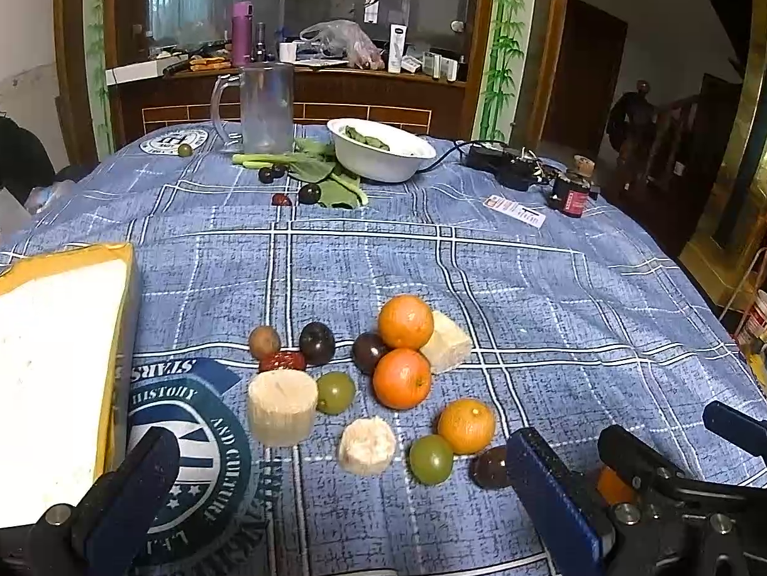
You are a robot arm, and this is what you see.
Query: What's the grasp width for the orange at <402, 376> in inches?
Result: Looks like 1.3 inches.
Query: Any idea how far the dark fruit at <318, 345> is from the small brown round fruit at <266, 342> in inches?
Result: They're about 1.3 inches apart.
